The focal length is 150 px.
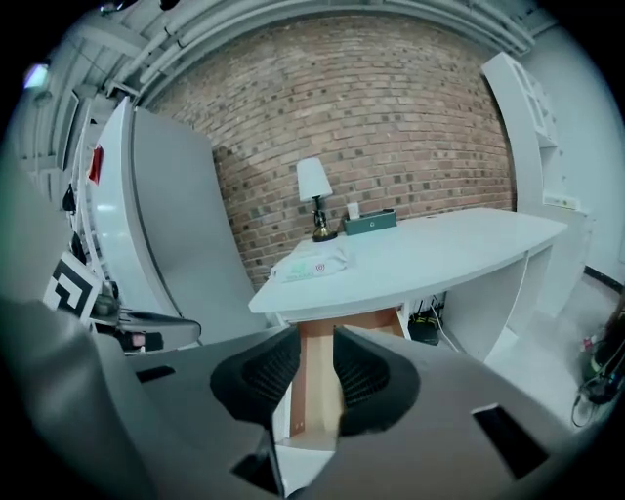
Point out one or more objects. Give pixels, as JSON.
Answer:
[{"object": "drawer", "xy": [314, 395]}]

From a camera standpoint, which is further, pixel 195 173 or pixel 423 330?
pixel 423 330

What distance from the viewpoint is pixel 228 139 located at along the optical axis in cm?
71.7

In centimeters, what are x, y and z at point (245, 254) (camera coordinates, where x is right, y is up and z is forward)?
(-48.3, -2.2, 93.5)

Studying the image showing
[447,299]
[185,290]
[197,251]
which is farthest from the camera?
[447,299]

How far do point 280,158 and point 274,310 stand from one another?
808 millimetres

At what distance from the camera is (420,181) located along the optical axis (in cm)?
72.6

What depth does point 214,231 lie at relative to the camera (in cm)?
67.4

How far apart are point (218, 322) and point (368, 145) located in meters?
1.191

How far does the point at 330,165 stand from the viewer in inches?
29.32

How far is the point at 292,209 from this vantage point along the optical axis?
0.830 metres

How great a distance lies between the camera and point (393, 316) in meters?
0.375

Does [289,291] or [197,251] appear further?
[197,251]

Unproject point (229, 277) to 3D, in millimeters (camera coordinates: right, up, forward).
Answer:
(-480, -145, 725)

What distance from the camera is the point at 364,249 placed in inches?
18.80

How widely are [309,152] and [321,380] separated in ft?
3.273

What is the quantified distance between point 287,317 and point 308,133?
0.900 metres

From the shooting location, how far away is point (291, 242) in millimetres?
890
